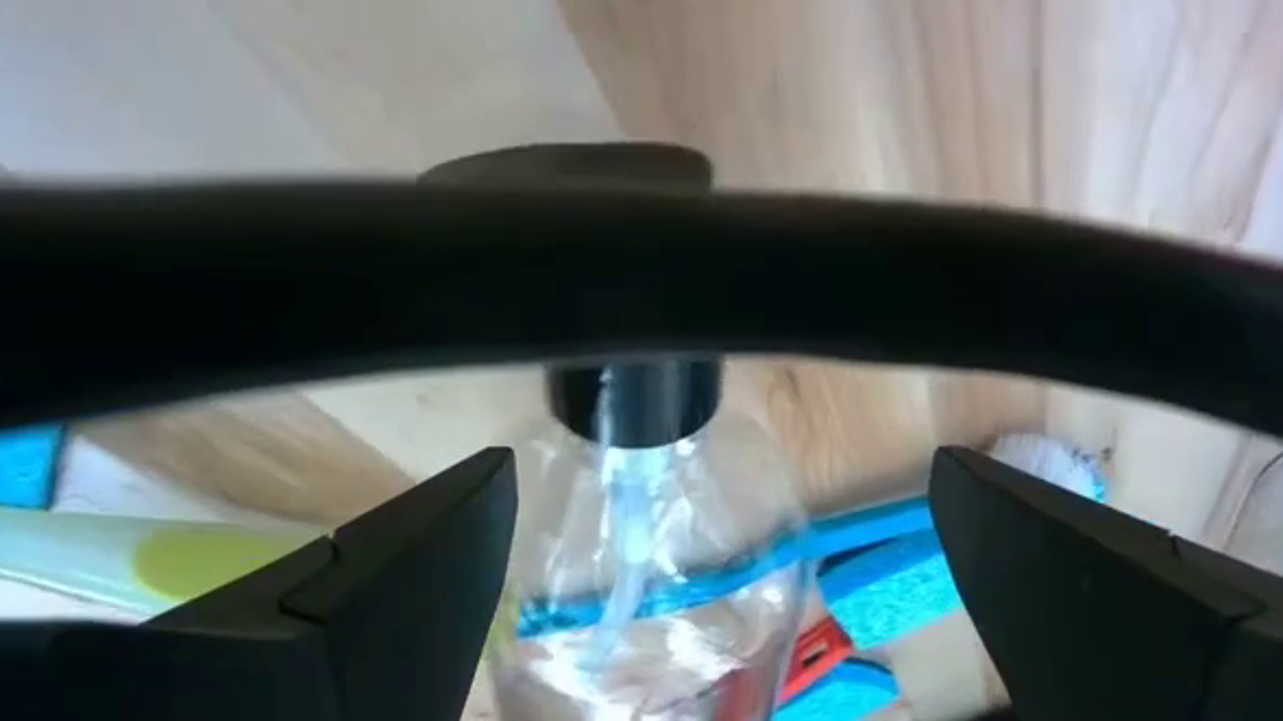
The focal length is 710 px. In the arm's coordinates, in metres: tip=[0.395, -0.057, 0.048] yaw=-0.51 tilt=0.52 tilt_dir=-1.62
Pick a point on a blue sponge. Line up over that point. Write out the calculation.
Blue sponge: at (14, 456)
Where the gripper would land: (646, 264)
Gap right in the picture ≈ -0.123 m
Gap up in the picture ≈ -0.013 m
Picture right, in the arm's axes = (cos(yaw), sin(yaw)) = (cos(-0.51), sin(-0.51)) = (0.873, -0.488)
Picture up, in the arm's axes = (-sin(yaw), cos(yaw)) = (0.488, 0.873)
Move = gap right · picture right + gap up · picture up = -0.123 · (0.873, -0.488) + (-0.013) · (0.488, 0.873) = (-0.114, 0.049) m
New position = tip + move = (0.395, -0.057) + (-0.114, 0.049) = (0.281, -0.008) m
Distance to move = √((-0.114)² + 0.049²) = 0.124 m
Lined up before moving (within 0.02 m)? 0.124 ≥ 0.02, so no
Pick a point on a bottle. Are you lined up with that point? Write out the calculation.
Bottle: at (648, 624)
Where the gripper would land: (646, 264)
Gap right in the picture ≈ -0.008 m
Gap up in the picture ≈ -0.118 m
Picture right, in the arm's axes = (cos(yaw), sin(yaw)) = (cos(-0.51), sin(-0.51)) = (0.873, -0.488)
Picture up, in the arm's axes = (-sin(yaw), cos(yaw)) = (0.488, 0.873)
Move = gap right · picture right + gap up · picture up = -0.008 · (0.873, -0.488) + (-0.118) · (0.488, 0.873) = (-0.065, -0.099) m
New position = tip + move = (0.395, -0.057) + (-0.065, -0.099) = (0.330, -0.156) m
Distance to move = √((-0.065)² + (-0.099)²) = 0.118 m
Lined up (within 0.02 m)? 0.118 ≥ 0.02, so no
